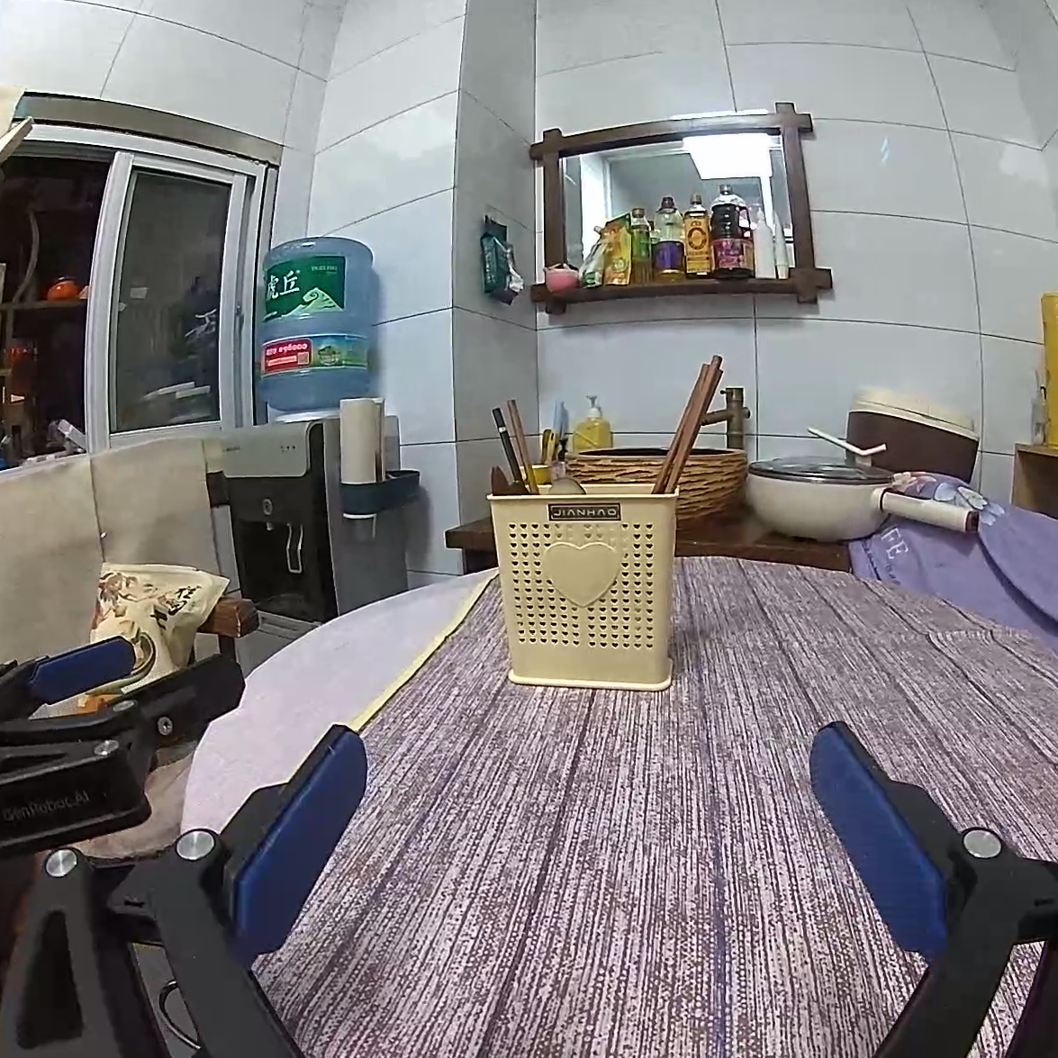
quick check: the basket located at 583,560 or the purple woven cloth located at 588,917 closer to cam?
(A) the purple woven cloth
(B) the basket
(A)
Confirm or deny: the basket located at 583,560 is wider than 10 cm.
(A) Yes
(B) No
(A)
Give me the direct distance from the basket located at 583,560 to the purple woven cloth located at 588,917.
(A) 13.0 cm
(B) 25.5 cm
(B)
